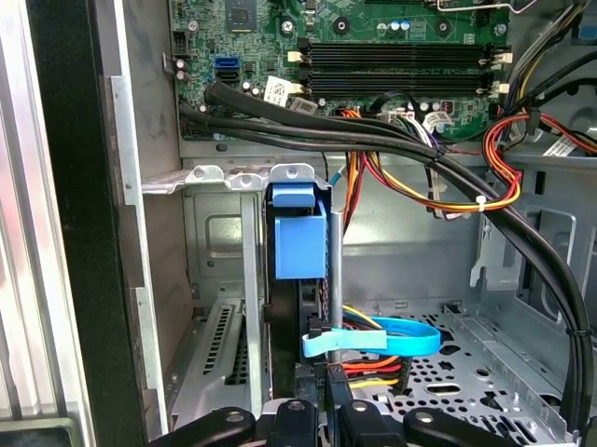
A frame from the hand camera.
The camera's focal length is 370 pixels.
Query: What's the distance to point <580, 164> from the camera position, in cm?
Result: Depth: 20.7 cm.
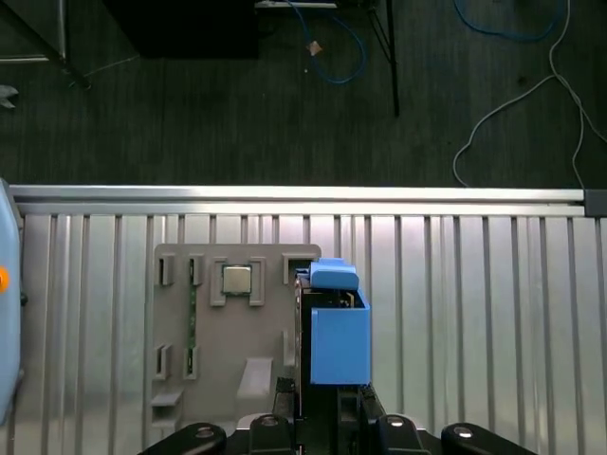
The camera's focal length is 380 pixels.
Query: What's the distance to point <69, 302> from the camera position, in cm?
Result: Depth: 45.9 cm.
